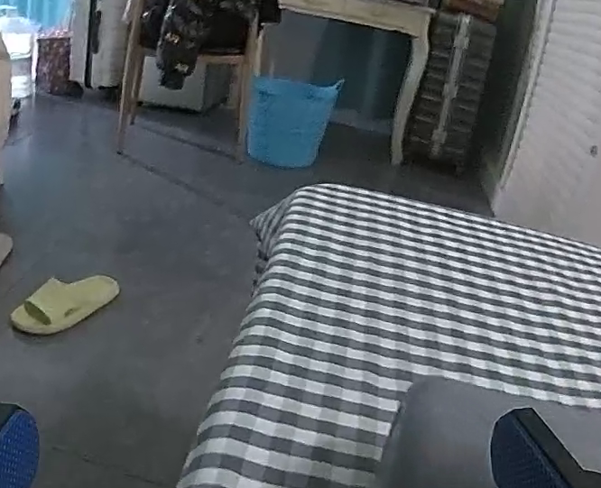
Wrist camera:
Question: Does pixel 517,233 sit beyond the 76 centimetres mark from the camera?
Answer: no

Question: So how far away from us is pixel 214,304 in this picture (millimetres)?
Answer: 1247 millimetres

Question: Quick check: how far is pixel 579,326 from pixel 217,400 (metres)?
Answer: 0.294 metres

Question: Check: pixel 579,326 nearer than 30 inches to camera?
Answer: yes

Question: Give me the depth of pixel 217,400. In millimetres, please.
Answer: 274 millimetres

